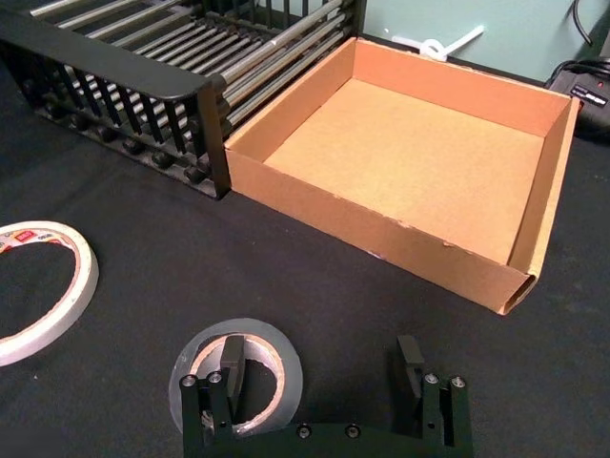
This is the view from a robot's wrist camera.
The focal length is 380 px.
For this image, determine the depth of the silver tape at pixel column 290, row 375. (Unit: inches)
Answer "missing" if you can't see it. ~6.9 inches.
